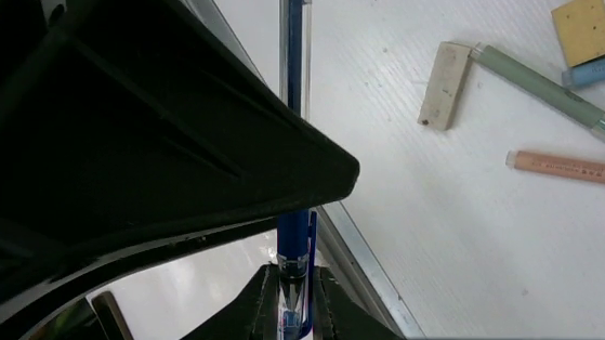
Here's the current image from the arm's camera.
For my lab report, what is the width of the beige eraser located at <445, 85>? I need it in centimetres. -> It measures about 2.1 cm.
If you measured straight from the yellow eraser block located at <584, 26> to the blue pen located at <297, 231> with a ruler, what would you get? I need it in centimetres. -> About 20.0 cm apart.
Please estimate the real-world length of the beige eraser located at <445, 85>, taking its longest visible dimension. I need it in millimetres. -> It's 54 mm long.
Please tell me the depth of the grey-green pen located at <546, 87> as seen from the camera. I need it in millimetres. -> Estimated at 242 mm.
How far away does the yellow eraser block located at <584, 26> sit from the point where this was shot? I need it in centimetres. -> Roughly 22.0 cm.
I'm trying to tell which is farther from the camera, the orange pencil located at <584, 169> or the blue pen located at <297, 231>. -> The orange pencil is further.
